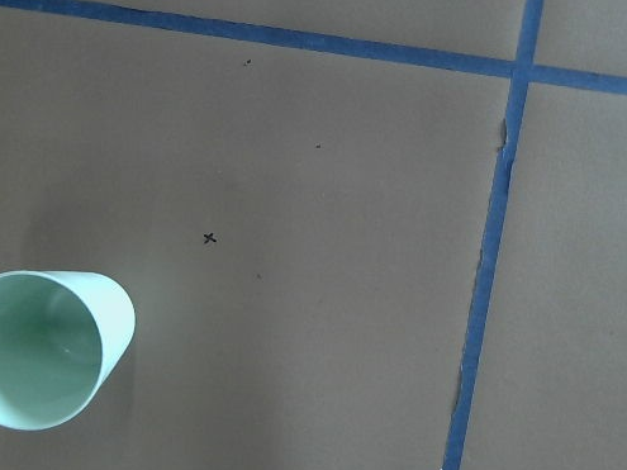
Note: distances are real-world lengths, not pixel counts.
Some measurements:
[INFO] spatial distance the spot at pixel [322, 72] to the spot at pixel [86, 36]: 14.2 cm.
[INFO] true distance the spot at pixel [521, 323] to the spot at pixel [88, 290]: 24.6 cm.
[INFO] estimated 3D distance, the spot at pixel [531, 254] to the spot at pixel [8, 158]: 31.8 cm.
